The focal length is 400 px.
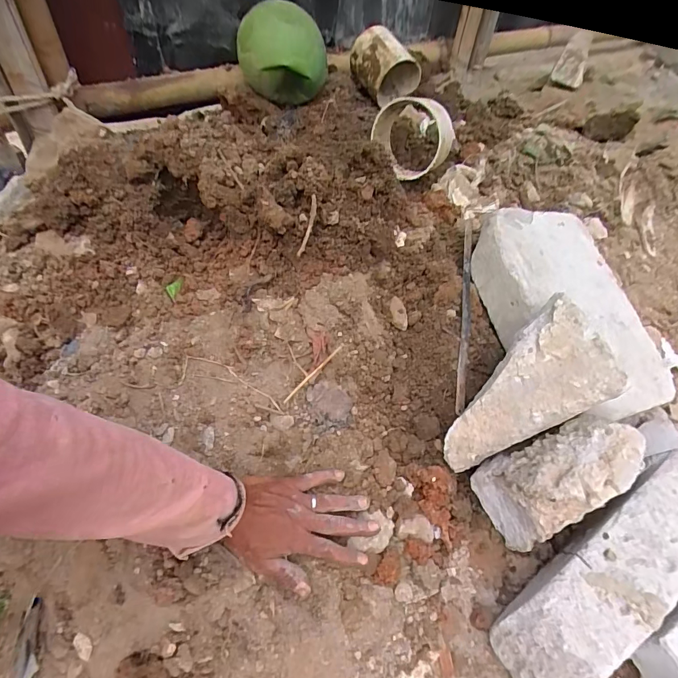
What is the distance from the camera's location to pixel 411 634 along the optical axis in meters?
0.425

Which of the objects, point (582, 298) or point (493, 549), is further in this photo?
point (582, 298)

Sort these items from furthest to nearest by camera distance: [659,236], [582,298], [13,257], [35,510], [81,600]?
[659,236], [582,298], [13,257], [81,600], [35,510]

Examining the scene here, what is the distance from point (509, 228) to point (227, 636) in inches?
24.07

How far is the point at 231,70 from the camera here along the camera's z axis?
36.12 inches

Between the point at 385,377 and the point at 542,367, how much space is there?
0.592ft

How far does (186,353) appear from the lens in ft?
1.543

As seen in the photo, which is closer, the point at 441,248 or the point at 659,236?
the point at 441,248

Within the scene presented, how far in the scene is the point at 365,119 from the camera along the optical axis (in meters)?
0.728

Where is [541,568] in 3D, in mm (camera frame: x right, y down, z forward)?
(236, 267, 466)

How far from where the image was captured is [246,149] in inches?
21.89

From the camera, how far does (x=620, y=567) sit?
37.1 cm

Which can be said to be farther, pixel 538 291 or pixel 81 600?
pixel 538 291

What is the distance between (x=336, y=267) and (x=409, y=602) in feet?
1.299

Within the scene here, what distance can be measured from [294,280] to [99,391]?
255 mm

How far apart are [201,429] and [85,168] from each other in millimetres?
360

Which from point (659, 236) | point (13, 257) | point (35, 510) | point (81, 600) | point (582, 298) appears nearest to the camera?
point (35, 510)

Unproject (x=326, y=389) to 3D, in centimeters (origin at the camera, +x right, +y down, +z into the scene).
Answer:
(-1.5, 6.3, 49.4)

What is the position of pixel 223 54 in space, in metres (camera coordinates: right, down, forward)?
(-0.266, -0.654, 0.921)

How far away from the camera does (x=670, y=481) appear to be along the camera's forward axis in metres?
0.397

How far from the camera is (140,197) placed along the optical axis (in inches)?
19.92

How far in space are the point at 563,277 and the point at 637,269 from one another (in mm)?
296

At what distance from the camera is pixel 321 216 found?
49.3 centimetres
